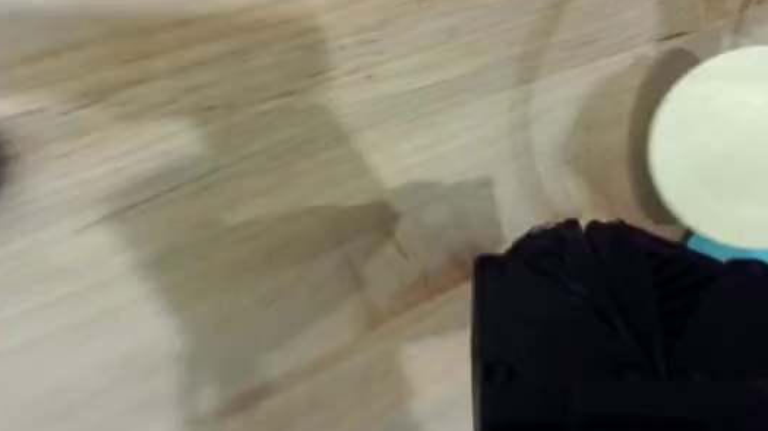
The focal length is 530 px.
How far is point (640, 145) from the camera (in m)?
0.340
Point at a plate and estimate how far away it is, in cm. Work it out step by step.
Location: (765, 98)
Opposite edges: (762, 47), (762, 247)
Size in pixels = 247 - 47 = 200 px
Physical size ≈ 11.9 cm
Depth = focal length · physical size / size in pixels = 530 · 11.9 / 200 = 31.5 cm
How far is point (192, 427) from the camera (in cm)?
23.0
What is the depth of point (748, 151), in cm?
32.5
